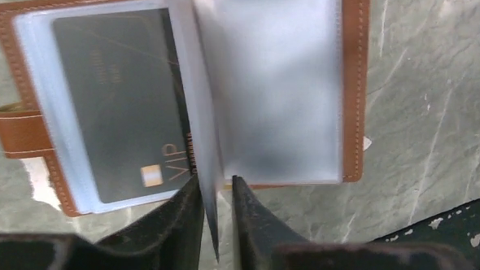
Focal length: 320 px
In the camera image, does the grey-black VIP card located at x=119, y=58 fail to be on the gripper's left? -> no
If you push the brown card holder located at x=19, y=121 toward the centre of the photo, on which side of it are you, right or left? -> left
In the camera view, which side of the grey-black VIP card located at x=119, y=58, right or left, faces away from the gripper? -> left
